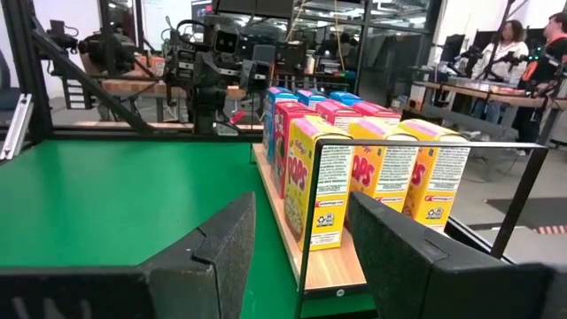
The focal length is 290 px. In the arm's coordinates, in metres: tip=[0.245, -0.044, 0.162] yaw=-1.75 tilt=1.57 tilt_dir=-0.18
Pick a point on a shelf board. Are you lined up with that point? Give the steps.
Shelf board: at (333, 267)
Going straight down, the gripper lands: below the image
Gap right in the image ≈ 0.049 m
Gap up in the image ≈ 0.121 m
Image right, in the arm's axes = (cos(yaw), sin(yaw)) = (cos(-1.75), sin(-1.75)) = (-0.178, -0.984)
Image up, in the arm's axes = (-sin(yaw), cos(yaw)) = (0.984, -0.178)
Move = gap right · image right + gap up · image up = 0.049 · (-0.178, -0.984) + 0.121 · (0.984, -0.178) = (0.110, -0.070) m
New position = tip + move = (0.245, -0.044) + (0.110, -0.070) = (0.355, -0.114) m
Distance to move = √(0.110² + (-0.070)²) = 0.130 m
Lined up (within 0.02 m)? 0.130 ≥ 0.02, so no
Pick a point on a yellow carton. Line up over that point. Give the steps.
Yellow carton: at (312, 128)
Going straight down, the gripper lands: below the image
Gap right in the image ≈ 0.021 m
Gap up in the image ≈ 0.184 m
Image right, in the arm's axes = (cos(yaw), sin(yaw)) = (cos(-1.75), sin(-1.75)) = (-0.178, -0.984)
Image up, in the arm's axes = (-sin(yaw), cos(yaw)) = (0.984, -0.178)
Move = gap right · image right + gap up · image up = 0.021 · (-0.178, -0.984) + 0.184 · (0.984, -0.178) = (0.177, -0.053) m
New position = tip + move = (0.245, -0.044) + (0.177, -0.053) = (0.422, -0.097) m
Distance to move = √(0.177² + (-0.053)²) = 0.185 m
Already lined up (within 0.02 m)? 0.185 ≥ 0.02, so no
